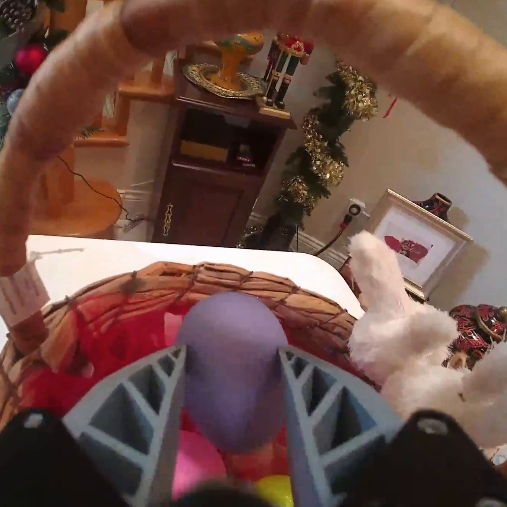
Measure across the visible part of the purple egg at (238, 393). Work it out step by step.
Physical size ≈ 5.3 cm
Opposite edges: (226, 292), (246, 452)
Apparent size = √((246 - 226)² + (452 - 292)²) = 161 px
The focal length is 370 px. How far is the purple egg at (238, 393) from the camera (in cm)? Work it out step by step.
Depth = focal length · physical size / apparent size = 370 · 5.3 / 161 = 12.2 cm
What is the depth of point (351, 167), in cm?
134.3
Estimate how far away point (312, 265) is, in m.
0.445
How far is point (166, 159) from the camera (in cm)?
106.6
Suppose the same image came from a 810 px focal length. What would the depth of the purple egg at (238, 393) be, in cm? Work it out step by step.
Depth = focal length · physical size / apparent size = 810 · 5.3 / 161 = 26.7 cm
